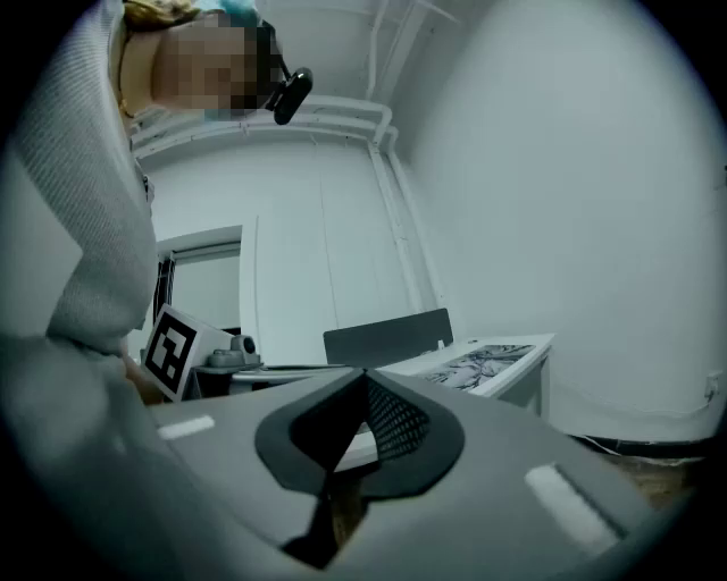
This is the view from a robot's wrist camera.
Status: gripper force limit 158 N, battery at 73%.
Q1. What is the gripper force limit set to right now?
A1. The gripper force limit is 158 N.

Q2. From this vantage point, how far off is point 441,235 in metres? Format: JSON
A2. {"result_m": 1.36}

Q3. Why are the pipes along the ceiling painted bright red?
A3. They aren't red; they're white.

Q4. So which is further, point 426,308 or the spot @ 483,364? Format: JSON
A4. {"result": "point 426,308"}

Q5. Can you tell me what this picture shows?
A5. A wide-angle view of a white-walled room with a person in a ribbed top leaning in at the left, a grey surface with a dark opening in front, and a desk and pipes behind.

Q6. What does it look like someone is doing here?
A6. Unclear, perhaps handling a grey item

